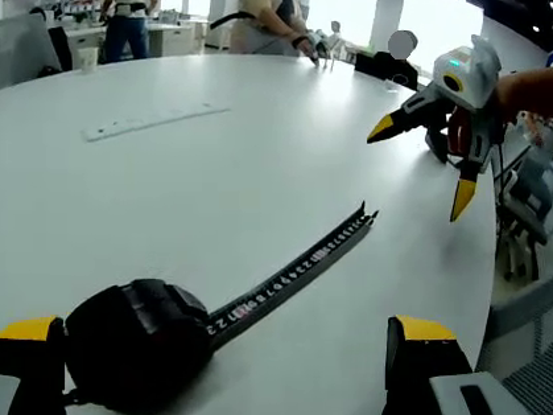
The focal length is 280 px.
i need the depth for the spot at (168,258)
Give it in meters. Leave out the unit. 0.243
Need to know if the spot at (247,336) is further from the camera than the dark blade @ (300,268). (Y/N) N.
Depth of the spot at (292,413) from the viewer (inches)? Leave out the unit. 6.4
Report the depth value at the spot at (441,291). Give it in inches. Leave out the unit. 11.1
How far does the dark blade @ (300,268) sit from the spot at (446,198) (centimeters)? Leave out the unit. 38.3
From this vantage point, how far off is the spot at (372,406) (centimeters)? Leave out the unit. 17.2
